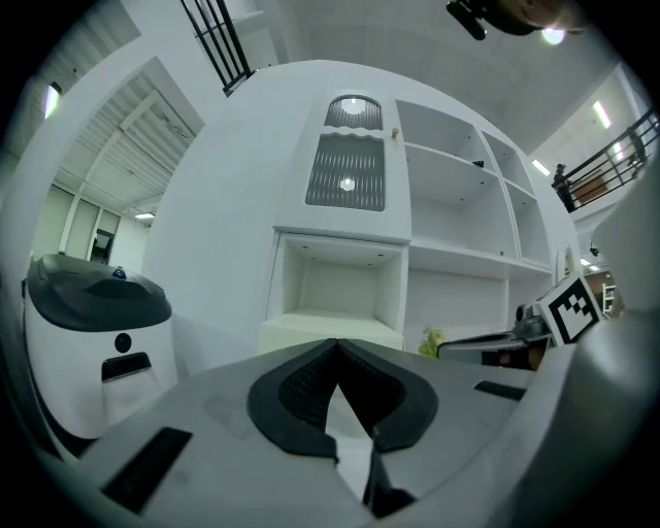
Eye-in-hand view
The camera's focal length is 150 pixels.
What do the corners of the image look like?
The corners are dark, as in a round fisheye view.

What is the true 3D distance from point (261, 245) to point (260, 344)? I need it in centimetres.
42.4

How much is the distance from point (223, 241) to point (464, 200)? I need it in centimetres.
104.9

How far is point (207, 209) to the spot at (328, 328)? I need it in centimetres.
80.3

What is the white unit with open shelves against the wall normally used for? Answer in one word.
Storage

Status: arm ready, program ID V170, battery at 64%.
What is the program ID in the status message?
V170

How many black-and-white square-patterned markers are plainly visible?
There is one black-and-white marker visible.

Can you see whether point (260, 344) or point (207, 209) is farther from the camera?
point (207, 209)

